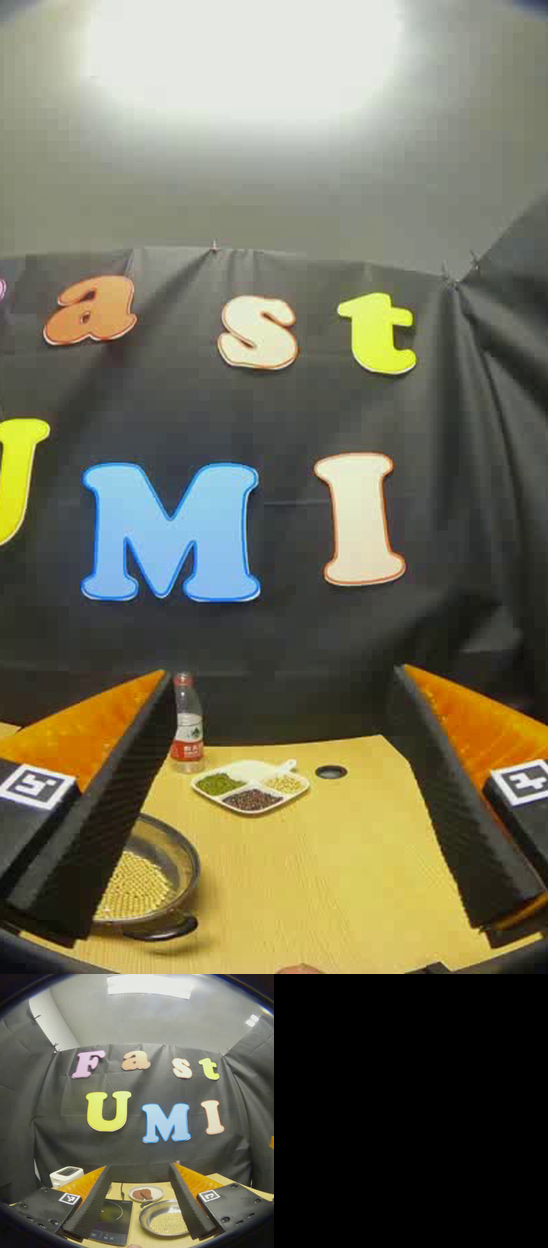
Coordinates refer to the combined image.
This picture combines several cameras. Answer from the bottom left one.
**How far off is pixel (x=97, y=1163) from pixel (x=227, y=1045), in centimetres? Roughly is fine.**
My estimate is 327 cm.

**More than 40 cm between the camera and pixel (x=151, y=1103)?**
yes

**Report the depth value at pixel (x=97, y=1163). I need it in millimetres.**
It's roughly 777 mm from the lens.

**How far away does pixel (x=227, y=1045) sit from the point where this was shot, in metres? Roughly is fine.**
Approximately 1.74 m.

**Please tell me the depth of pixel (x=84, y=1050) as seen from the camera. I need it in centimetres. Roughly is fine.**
103 cm or so.

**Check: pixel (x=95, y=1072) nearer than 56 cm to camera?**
no

